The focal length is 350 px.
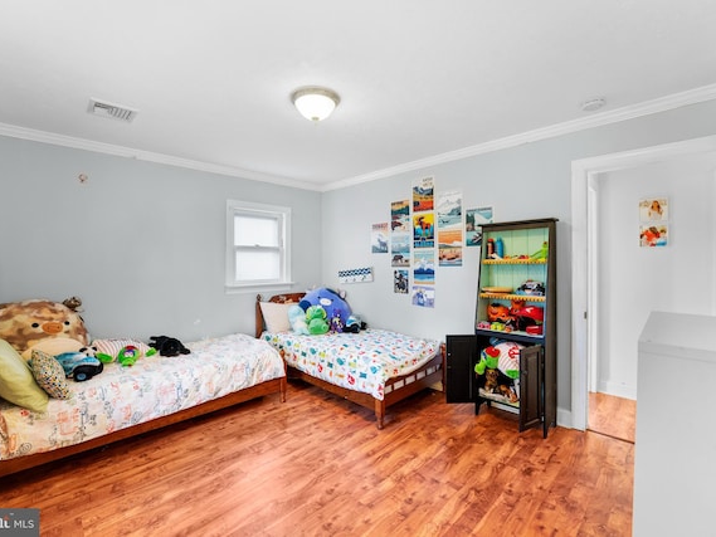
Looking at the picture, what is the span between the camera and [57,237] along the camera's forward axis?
3105 millimetres

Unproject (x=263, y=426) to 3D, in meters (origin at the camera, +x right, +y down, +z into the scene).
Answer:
(-0.80, 1.35, 3.01)

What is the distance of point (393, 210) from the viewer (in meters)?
4.20

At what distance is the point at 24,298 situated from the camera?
2.95 metres

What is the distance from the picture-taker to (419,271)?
13.0 feet

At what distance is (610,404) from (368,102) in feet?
11.4

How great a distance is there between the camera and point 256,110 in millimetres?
2559

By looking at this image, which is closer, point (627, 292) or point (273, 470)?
point (273, 470)

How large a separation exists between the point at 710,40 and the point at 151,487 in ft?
13.0

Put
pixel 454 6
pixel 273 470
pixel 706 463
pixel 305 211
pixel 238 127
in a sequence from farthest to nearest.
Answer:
pixel 305 211 → pixel 238 127 → pixel 273 470 → pixel 454 6 → pixel 706 463

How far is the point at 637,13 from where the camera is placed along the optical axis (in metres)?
1.59

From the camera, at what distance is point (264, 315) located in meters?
4.34

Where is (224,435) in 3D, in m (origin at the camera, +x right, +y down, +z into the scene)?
(-1.08, 1.35, 2.86)

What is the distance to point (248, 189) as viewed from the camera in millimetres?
4355

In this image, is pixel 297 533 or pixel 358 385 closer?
pixel 297 533

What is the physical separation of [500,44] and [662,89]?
1331 millimetres

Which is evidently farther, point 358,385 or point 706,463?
point 358,385

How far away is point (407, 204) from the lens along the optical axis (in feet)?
13.3

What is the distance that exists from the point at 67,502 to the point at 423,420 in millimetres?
2493

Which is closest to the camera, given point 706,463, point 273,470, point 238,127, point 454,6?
point 706,463

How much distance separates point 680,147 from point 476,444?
251cm

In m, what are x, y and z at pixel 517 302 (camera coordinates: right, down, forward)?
(1.43, 0.30, 3.20)

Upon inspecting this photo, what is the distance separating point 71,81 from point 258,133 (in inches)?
49.7
